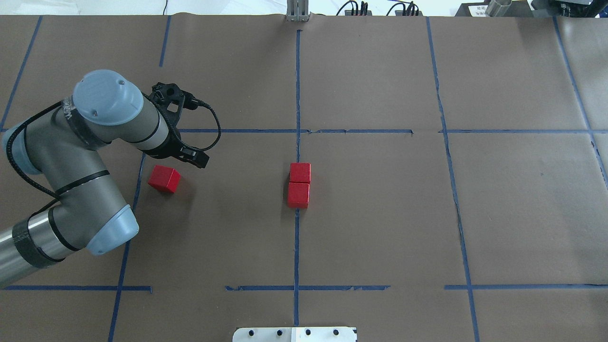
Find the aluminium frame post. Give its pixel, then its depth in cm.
(297, 10), 99.2 cm
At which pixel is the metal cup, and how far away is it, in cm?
(496, 8), 107.7 cm
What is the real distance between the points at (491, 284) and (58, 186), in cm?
86.3
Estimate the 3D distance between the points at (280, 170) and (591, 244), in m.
0.77
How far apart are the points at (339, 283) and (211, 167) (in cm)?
43.0
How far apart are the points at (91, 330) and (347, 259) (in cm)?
58.0
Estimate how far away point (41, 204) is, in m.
0.82
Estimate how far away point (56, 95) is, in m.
0.93
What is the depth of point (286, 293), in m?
0.75
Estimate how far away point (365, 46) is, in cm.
100.0
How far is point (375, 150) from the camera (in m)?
0.88
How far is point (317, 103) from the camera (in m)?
0.93
